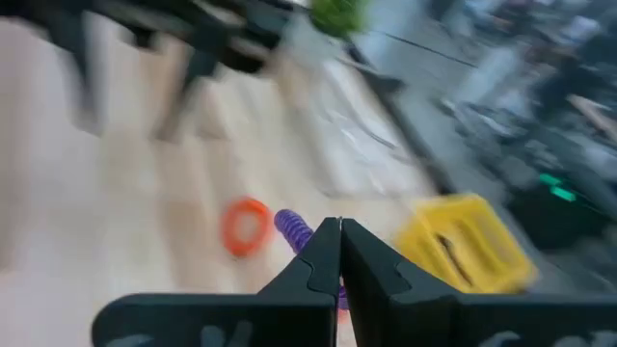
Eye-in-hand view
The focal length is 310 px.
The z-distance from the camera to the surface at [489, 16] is 346.1 cm.
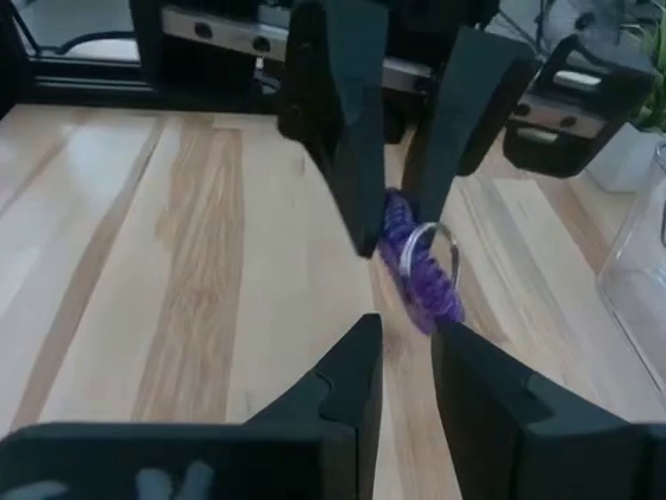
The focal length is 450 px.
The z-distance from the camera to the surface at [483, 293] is 30.8 cm.
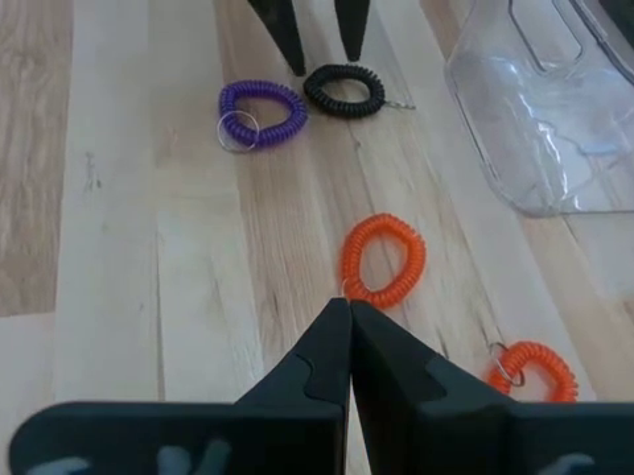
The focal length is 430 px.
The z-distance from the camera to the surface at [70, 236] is 19.7 cm.
